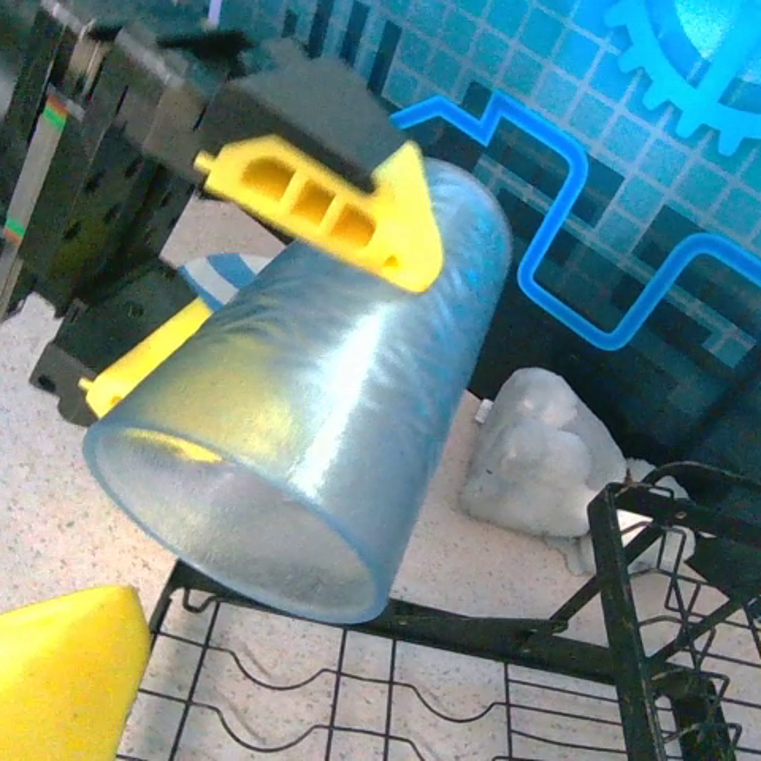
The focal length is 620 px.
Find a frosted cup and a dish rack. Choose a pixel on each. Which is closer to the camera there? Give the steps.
Frosted cup: pixel (275, 452), depth ~ 13.0 cm
Dish rack: pixel (416, 682), depth ~ 45.9 cm
Comparison: 13.0 < 45.9
Closer: frosted cup
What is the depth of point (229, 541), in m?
0.178
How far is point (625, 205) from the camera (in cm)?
55.0
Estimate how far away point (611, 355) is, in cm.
61.3
